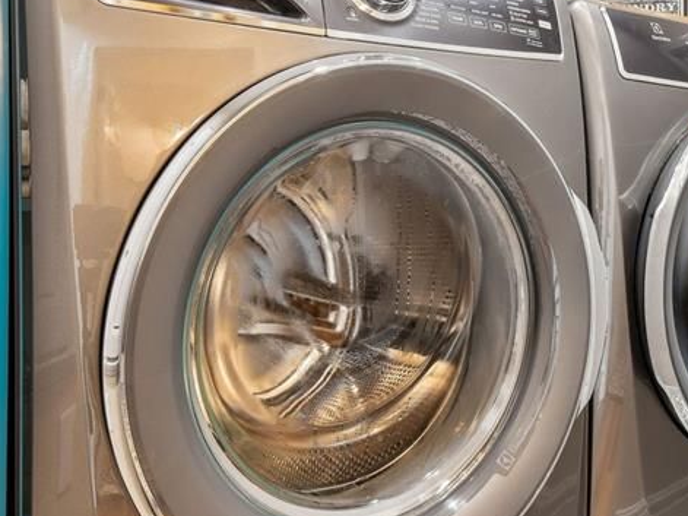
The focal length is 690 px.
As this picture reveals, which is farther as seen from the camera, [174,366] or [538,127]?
[538,127]

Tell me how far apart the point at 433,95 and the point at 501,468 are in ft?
1.33

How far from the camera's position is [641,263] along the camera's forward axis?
0.83m

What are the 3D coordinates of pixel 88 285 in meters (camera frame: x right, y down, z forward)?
(-0.20, 0.02, 0.58)

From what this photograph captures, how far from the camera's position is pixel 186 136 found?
0.60 meters

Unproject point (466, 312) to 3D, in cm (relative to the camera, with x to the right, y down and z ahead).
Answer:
(15, 6, 84)

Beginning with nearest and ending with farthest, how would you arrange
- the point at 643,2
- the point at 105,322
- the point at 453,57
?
the point at 105,322 < the point at 453,57 < the point at 643,2

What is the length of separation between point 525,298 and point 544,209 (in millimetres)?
107

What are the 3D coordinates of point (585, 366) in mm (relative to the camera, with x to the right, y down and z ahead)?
(277, 122, 773)

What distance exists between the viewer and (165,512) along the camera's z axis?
59cm

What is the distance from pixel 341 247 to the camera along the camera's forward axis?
0.85 metres

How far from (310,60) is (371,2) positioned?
11 centimetres

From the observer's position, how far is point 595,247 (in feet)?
2.59

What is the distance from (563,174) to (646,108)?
184 millimetres

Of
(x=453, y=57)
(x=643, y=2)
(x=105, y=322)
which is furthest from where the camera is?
(x=643, y=2)

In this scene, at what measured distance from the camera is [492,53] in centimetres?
77

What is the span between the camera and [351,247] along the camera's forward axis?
0.85 m

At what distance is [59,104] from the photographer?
1.91 feet

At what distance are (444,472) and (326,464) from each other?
135mm

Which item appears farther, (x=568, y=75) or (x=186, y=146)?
(x=568, y=75)

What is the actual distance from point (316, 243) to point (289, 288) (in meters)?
0.06

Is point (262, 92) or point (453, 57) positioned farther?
point (453, 57)

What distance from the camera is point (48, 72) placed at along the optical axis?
59 cm
